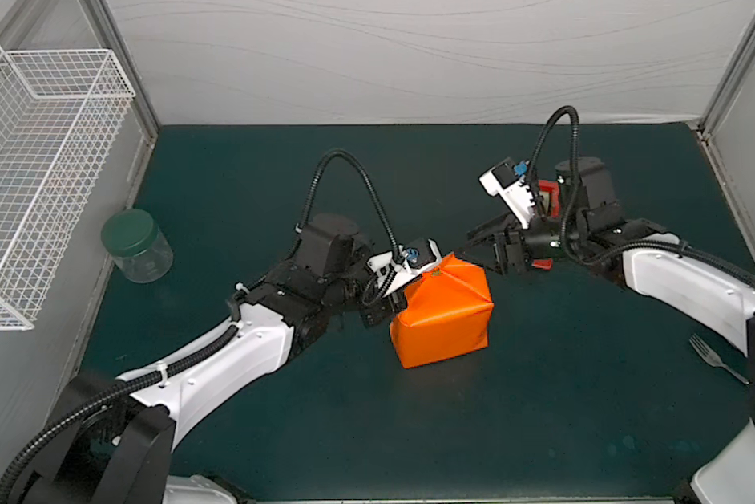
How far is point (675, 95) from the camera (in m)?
1.228
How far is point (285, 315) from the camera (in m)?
0.615
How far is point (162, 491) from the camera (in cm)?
45.2
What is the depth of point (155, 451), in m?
0.422
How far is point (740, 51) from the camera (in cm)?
112.9
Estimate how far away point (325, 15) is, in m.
1.075
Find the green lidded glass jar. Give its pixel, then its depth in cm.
(143, 253), 94.0 cm
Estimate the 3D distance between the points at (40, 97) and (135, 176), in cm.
39.9
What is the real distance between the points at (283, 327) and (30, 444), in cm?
23.4
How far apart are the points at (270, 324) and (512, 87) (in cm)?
78.3
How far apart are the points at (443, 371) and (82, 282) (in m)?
0.662
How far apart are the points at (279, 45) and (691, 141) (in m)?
0.874
